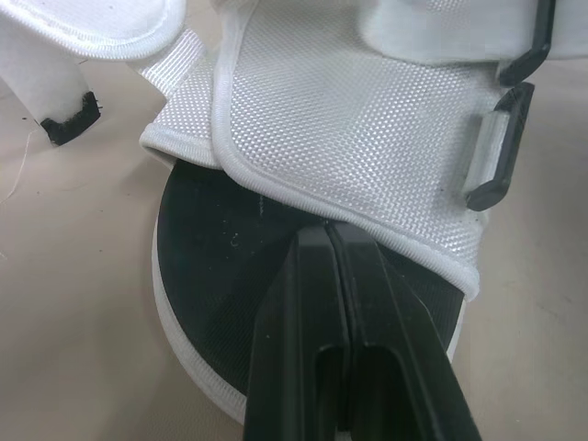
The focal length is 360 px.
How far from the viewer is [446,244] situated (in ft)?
0.308

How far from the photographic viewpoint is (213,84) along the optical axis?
0.119 meters

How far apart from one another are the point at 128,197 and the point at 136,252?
0.096 feet

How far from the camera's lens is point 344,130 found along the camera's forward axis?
10.1 centimetres

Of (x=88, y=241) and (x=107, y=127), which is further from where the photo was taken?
(x=107, y=127)

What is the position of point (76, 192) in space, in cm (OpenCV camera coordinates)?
(-8.7, -1.1, 14.3)

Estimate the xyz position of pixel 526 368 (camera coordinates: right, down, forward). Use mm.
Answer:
(61, 39, 94)

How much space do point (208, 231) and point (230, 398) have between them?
4.4 centimetres

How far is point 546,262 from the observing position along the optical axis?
12.0 cm

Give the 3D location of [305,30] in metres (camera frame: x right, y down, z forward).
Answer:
(0.004, -0.065, 0.122)

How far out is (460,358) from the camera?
9.5cm

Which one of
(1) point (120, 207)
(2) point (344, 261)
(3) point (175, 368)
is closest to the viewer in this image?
(2) point (344, 261)

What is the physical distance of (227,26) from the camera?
128mm

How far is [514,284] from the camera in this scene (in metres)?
0.111

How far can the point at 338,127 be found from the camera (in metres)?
0.102

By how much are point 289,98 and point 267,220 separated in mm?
38

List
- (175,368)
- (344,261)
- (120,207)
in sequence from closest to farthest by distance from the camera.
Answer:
(344,261)
(175,368)
(120,207)

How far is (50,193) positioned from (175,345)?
94 millimetres

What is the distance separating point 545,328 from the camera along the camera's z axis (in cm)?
10.3

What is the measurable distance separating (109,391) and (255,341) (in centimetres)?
5.8

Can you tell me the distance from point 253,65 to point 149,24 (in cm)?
3.8

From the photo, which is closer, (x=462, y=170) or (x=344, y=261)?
(x=344, y=261)

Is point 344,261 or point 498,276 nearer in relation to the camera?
point 344,261
